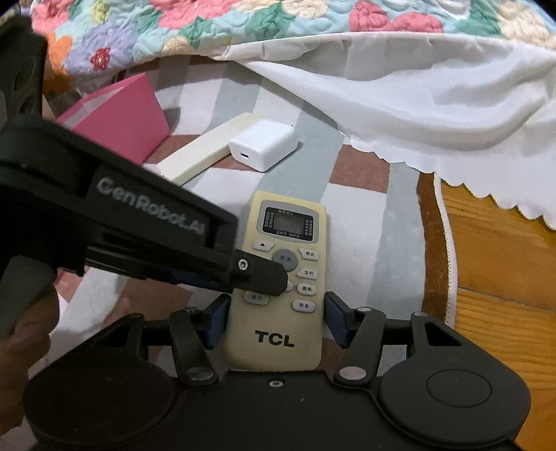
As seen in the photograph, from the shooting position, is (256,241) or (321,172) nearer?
(256,241)

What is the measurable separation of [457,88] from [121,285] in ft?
1.251

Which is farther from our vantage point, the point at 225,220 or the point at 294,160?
the point at 294,160

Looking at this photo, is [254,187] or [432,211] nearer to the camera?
[432,211]

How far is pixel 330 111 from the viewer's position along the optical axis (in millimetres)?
258

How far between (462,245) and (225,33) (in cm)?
34.9

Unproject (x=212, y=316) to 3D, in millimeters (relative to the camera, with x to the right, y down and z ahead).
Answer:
(-26, 32, 102)

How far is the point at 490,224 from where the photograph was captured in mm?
179

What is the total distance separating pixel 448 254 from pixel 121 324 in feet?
0.687

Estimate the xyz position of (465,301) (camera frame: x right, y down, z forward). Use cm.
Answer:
(13.9, 4.5, 14.7)

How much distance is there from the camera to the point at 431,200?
20.1 cm

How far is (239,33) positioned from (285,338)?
0.329 metres

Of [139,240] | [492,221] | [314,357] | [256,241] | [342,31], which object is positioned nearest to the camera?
[139,240]

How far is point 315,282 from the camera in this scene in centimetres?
13.7

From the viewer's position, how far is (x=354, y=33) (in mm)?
203

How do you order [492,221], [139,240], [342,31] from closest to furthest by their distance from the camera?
[139,240] < [492,221] < [342,31]

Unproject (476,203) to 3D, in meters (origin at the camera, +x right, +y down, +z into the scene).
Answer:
(0.197, -0.035, 0.195)

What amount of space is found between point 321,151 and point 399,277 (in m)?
0.157

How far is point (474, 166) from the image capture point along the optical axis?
199mm

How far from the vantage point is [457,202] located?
199 mm

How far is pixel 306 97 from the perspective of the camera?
0.265m

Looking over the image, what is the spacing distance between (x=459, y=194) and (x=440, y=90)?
11.5cm

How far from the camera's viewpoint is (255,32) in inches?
9.33
